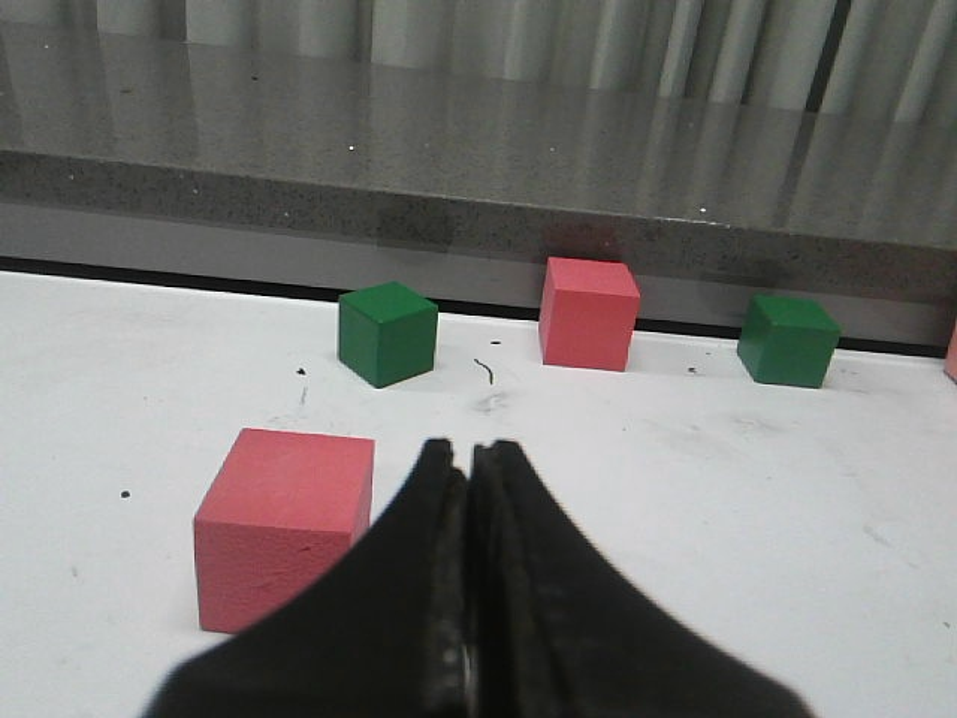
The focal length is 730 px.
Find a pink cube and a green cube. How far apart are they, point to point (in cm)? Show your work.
Pink cube: pixel (589, 298), depth ≈ 50.1 cm
Green cube: pixel (386, 322), depth ≈ 45.6 cm
Difference across the image ≈ 13.4 cm
Depth difference = 50.1 - 45.6 = 4.5 cm
Total distance = sqrt(difference across the image^2 + depth difference^2) = sqrt(13.4^2 + 4.5^2) = 14.1 cm
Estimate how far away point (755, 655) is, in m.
0.317
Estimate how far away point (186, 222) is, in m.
0.561
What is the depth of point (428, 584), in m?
0.074
